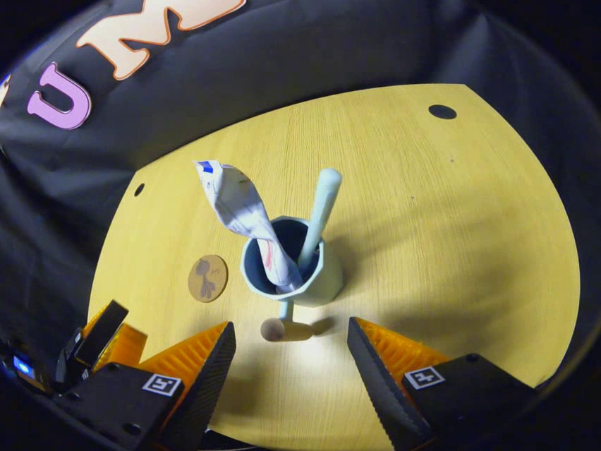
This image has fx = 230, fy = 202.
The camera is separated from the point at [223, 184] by 117 millimeters.
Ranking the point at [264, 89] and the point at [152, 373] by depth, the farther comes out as the point at [264, 89].
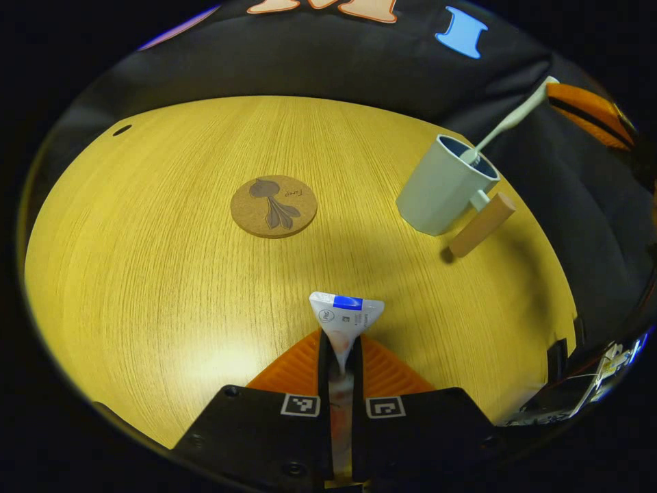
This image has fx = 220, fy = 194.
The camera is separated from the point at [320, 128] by 333 millimeters.
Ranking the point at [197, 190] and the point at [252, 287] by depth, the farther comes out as the point at [197, 190].
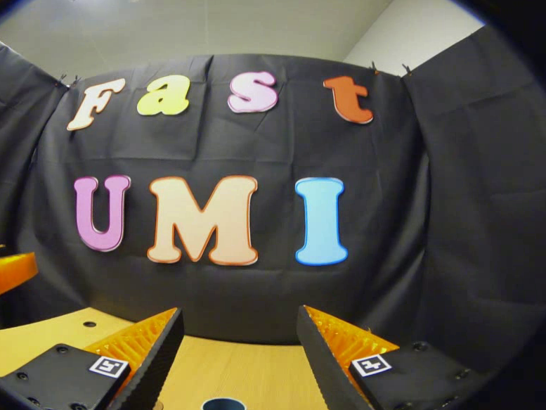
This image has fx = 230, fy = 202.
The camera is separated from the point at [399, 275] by 702 millimeters.
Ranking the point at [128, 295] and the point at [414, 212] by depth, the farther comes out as the point at [414, 212].
